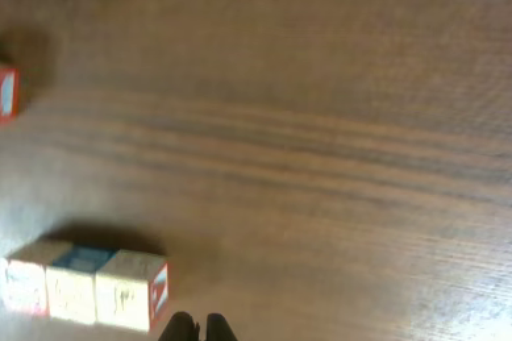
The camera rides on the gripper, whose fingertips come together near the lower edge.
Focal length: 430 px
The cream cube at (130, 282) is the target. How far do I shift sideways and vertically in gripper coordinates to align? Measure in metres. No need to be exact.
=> left: 0.03 metres, then down: 0.07 metres
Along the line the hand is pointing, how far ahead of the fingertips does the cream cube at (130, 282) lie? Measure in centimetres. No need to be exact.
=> ~10 centimetres
